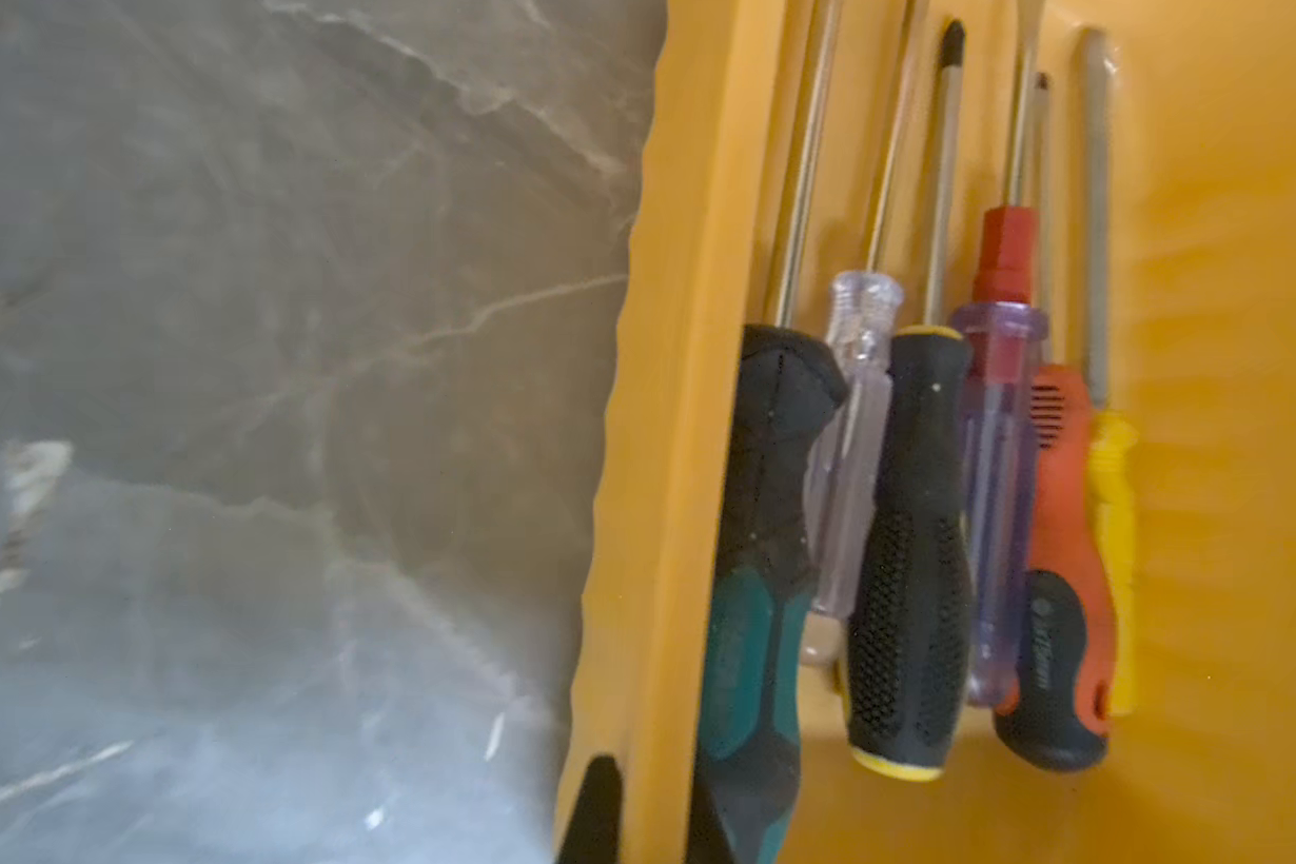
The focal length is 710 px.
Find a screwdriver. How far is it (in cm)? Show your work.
Position in the image: (910, 621)
Opposite edges: (893, 776), (961, 90)
Apparent span = √((961 - 893)² + (776 - 90)²) = 689 px
True span ≈ 14.7 cm
Distance = focal length × true span / apparent span = 710 × 14.7 / 689 = 15.1 cm
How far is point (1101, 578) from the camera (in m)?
0.166
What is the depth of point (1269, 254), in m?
0.169
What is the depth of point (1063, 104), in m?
0.187
